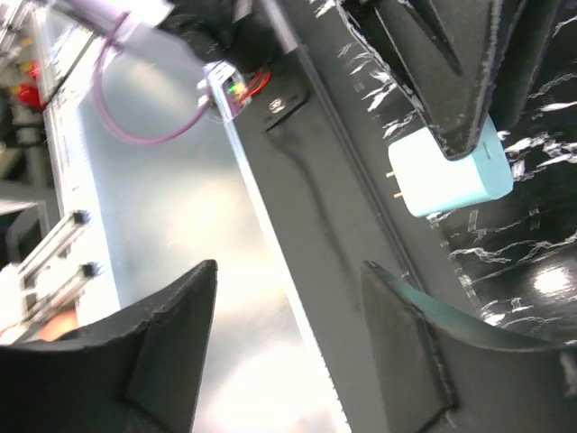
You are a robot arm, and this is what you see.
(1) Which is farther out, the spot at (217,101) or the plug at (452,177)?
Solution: The spot at (217,101).
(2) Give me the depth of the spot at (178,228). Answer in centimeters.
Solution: 50.9 cm.
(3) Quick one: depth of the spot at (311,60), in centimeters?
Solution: 40.7 cm.
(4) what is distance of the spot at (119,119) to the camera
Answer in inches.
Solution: 24.5 in.
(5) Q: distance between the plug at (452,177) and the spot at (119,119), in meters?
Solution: 0.619 m.
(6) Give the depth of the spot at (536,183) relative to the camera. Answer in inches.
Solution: 10.8 in.
